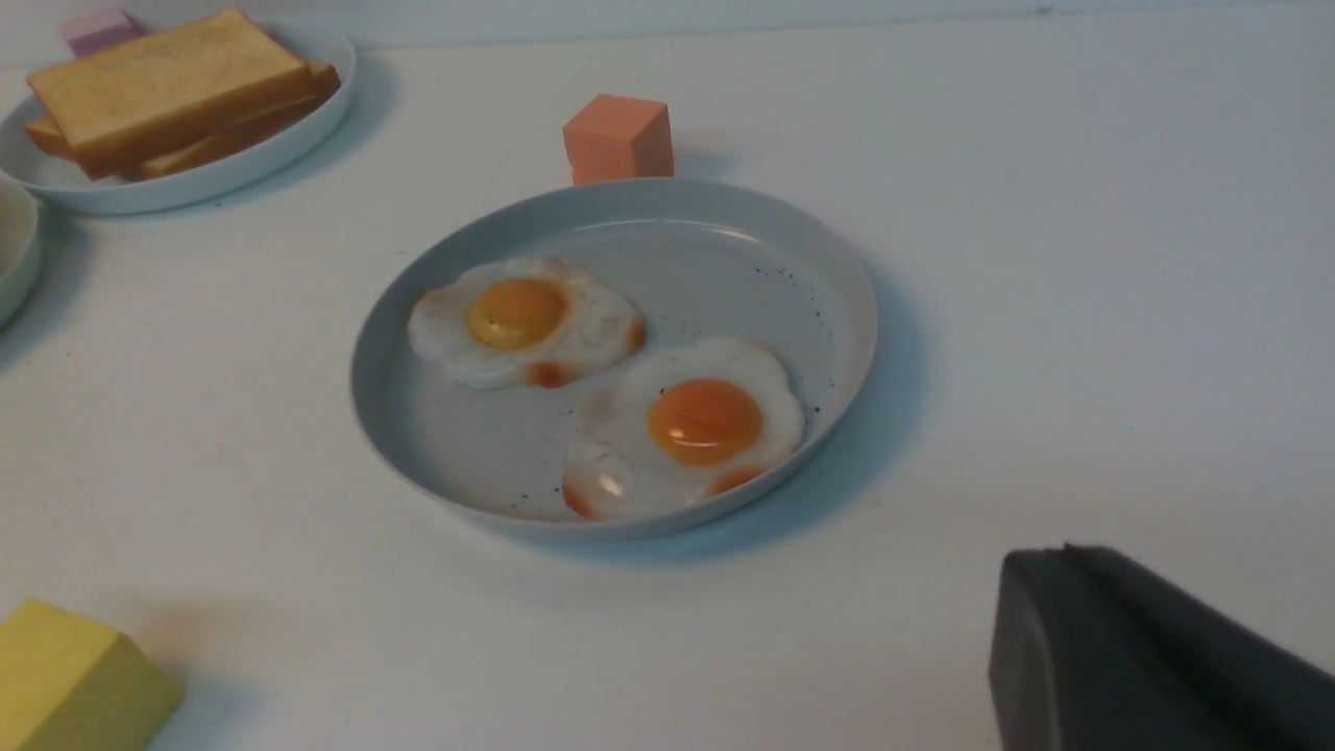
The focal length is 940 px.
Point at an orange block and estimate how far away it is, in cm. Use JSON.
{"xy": [619, 131], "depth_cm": 40.1}
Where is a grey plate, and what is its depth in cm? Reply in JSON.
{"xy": [730, 267], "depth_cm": 37.8}
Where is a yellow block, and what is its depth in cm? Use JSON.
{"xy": [90, 700], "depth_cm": 23.6}
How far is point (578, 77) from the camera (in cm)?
52.5
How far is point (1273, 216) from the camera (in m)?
0.371
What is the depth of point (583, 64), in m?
0.536
